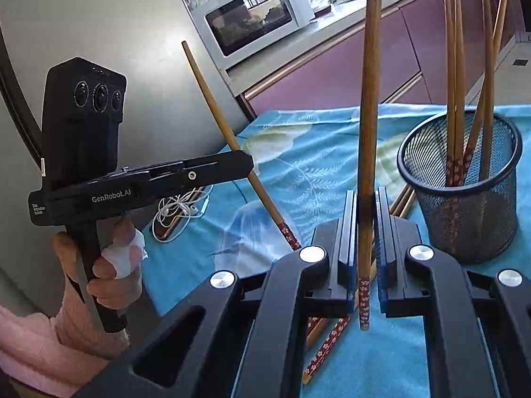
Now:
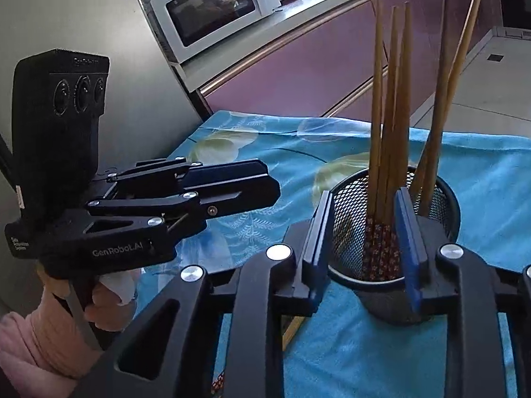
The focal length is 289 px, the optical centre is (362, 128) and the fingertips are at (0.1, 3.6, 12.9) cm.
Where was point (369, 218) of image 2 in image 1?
[449, 157]
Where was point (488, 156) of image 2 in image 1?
[529, 121]
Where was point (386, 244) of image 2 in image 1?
[463, 174]
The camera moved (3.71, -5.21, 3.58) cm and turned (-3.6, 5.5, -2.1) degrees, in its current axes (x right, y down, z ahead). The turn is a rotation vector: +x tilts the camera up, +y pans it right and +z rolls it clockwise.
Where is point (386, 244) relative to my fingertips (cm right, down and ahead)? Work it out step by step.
Match in image 1: (463, 174)
Lens distortion: small
Corrected for the turn = (463, 174) rotated by (3.6, -5.5, 2.1) degrees = (431, 158)
Parallax in y = 158 − 244 = -86 px
Pixels from centre = 158 − 128 = 30 px
Depth = (focal length × move down − pixels from centre × move ahead) / parallax = (289 × (-5.21) − 30 × 3.58) / (-86) = (-1505.69 − 107.4) / (-86) = -1613.09 / (-86) = 18.8 cm
Right of the camera ≈ 1.7 cm
Down from the camera ≈ 8.0 cm
From the fingertips = (right, down, depth) − fingertips = (1.7, 8.0, 18.8) − (0.1, 3.6, 12.9) = (1.6, 4.4, 5.9) cm
Between the fingers? no
